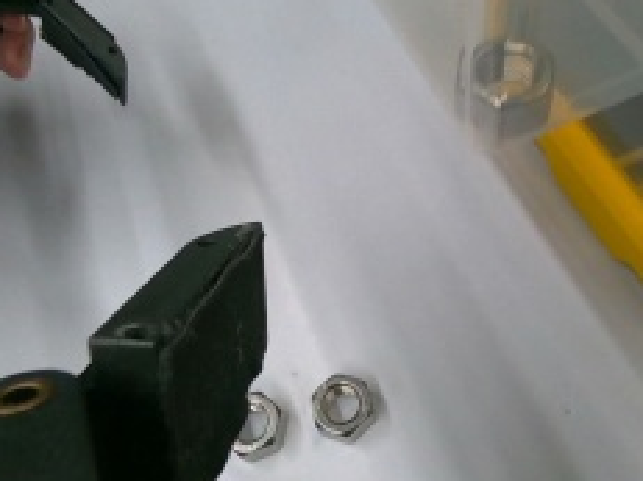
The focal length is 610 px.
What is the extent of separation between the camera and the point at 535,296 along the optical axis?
24.0 cm

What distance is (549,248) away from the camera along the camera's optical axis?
24.9 centimetres

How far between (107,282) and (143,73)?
124 mm

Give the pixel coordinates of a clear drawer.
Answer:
(602, 9)

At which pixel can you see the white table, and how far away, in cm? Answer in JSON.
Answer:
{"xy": [379, 229], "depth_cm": 26.7}

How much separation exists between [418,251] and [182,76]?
6.51 inches

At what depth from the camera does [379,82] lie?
31.1 cm

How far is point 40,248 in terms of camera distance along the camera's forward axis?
0.29 meters

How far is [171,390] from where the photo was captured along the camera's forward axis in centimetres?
7.1

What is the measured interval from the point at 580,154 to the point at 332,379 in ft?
0.45

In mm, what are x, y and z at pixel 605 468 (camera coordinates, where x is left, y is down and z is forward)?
(-100, 81, 203)

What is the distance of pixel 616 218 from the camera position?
22.8 cm

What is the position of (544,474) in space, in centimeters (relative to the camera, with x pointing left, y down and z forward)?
(-7.9, 8.3, 20.7)

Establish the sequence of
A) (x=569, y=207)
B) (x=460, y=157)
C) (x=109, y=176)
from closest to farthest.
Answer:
1. (x=569, y=207)
2. (x=460, y=157)
3. (x=109, y=176)

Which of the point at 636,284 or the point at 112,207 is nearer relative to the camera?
the point at 636,284

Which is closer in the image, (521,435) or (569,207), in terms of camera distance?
(521,435)

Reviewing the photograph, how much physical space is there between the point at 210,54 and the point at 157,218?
10.5cm

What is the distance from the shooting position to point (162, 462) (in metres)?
0.07

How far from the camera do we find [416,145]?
287mm
